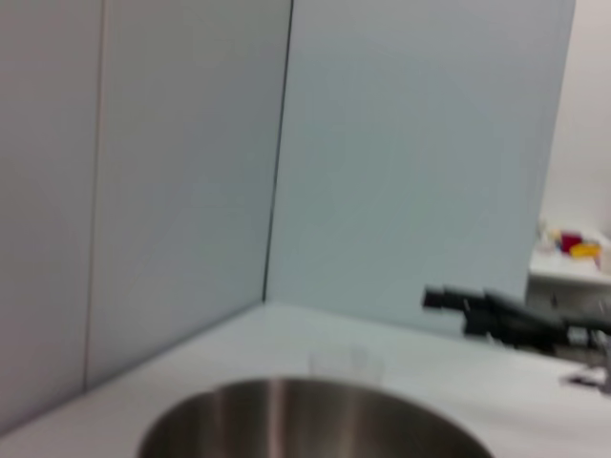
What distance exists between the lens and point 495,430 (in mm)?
587

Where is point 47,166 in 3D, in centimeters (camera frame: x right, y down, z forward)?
(-21.9, -5.7, 51.0)

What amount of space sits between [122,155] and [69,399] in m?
0.25

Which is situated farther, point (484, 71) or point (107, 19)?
point (484, 71)

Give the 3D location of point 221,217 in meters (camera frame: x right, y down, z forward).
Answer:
(-0.106, -0.020, 0.788)

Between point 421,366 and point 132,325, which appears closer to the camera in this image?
point 132,325

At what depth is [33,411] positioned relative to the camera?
54.7 centimetres

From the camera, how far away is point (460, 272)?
84.6 cm

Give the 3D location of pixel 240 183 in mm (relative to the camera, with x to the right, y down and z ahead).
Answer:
(-83, -68, 822)

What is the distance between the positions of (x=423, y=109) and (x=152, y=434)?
619 millimetres

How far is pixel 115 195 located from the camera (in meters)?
0.59

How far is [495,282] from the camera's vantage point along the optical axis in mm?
831

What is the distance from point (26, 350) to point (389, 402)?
32.6 centimetres

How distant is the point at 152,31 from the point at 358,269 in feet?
1.53

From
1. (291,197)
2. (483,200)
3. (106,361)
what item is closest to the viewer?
(106,361)

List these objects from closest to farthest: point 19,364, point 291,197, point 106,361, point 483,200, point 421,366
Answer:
point 19,364, point 106,361, point 421,366, point 483,200, point 291,197

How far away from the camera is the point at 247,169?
835 millimetres

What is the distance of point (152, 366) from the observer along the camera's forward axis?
67.0 centimetres

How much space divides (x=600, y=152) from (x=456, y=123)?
5.175 ft

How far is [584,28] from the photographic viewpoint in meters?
2.10

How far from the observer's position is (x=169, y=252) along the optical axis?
2.284ft

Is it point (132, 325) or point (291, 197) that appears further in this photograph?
point (291, 197)

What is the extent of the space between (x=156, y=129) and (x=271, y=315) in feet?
1.22
